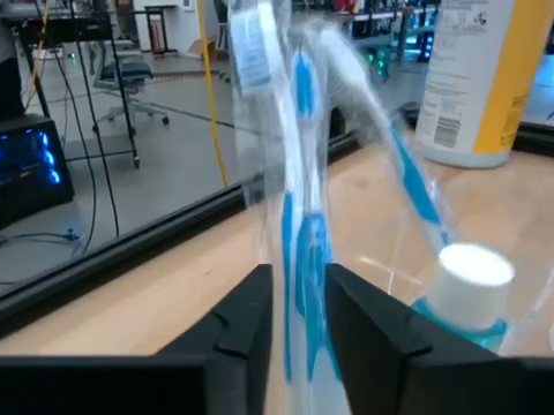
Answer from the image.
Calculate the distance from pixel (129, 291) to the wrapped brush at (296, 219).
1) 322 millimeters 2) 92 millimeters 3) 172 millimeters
3

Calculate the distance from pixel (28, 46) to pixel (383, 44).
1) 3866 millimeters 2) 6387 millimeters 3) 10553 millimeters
1

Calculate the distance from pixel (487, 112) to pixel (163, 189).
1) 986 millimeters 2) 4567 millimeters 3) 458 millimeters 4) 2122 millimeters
4

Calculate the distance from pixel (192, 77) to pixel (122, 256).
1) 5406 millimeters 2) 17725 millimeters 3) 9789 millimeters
1

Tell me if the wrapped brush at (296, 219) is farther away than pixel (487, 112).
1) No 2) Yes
1

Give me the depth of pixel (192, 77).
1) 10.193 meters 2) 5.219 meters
2

